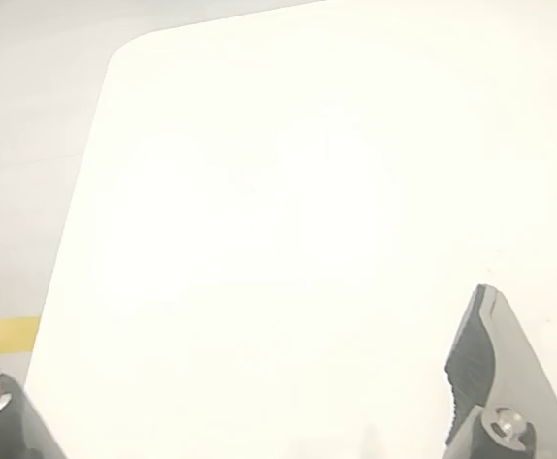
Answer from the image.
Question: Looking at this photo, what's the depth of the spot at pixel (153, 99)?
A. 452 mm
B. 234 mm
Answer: A.

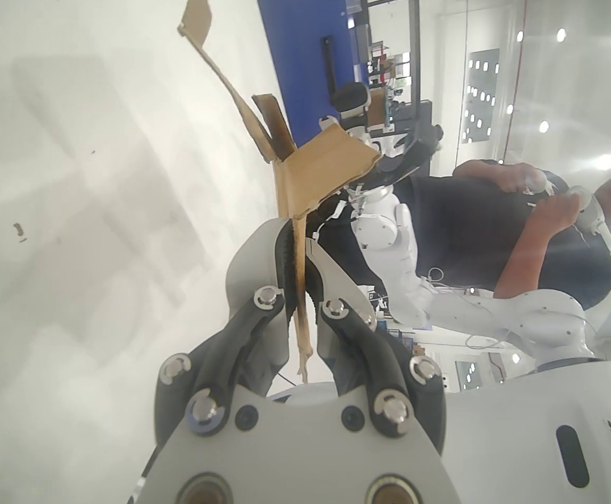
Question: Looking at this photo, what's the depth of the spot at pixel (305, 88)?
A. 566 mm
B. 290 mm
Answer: A.

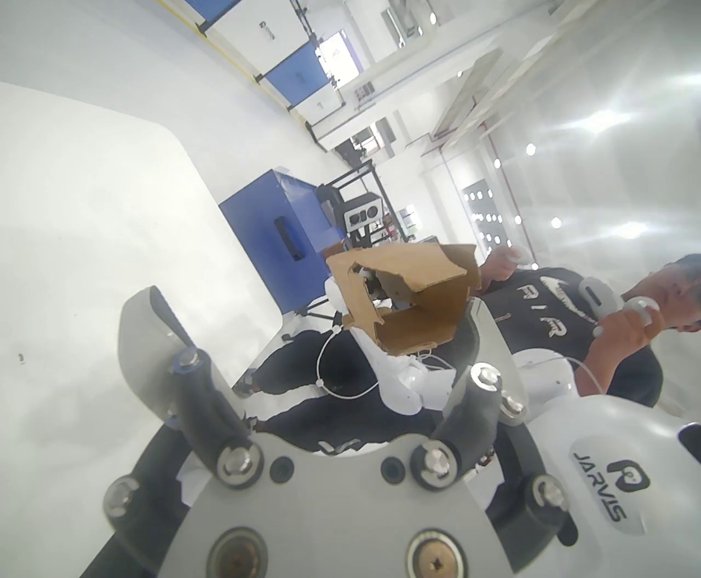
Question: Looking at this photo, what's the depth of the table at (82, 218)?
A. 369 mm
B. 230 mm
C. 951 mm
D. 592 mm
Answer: A.

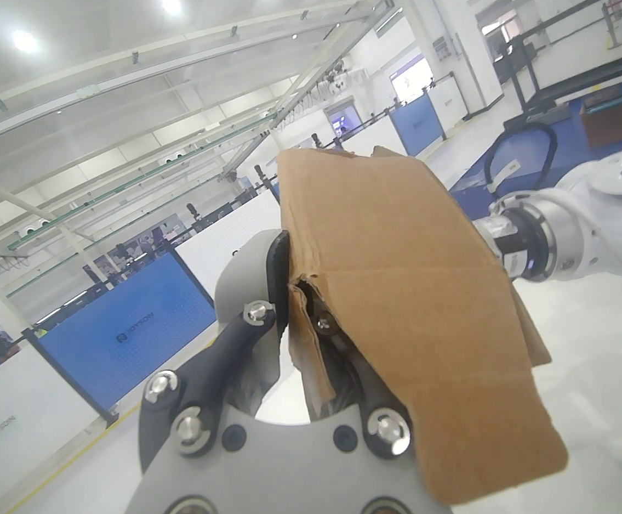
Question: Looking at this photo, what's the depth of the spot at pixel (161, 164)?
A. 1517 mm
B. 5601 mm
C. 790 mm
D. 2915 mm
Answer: B.

